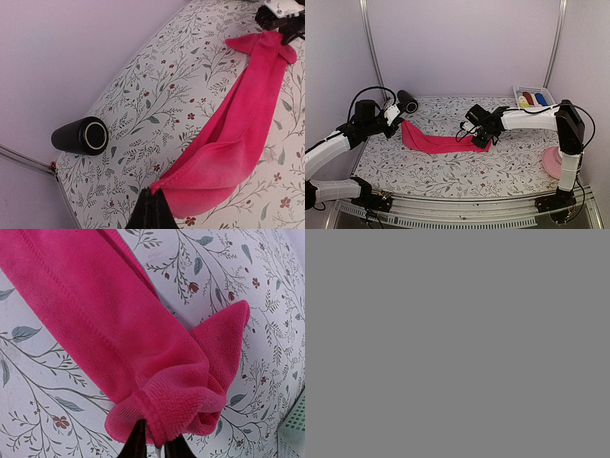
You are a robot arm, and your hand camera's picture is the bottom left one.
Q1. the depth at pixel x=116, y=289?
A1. ~0.113 m

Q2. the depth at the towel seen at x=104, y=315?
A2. ~0.115 m

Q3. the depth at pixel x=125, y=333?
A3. ~0.119 m

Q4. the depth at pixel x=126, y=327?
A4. ~0.117 m

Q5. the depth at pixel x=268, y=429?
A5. ~0.222 m

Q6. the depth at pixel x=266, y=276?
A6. ~0.194 m

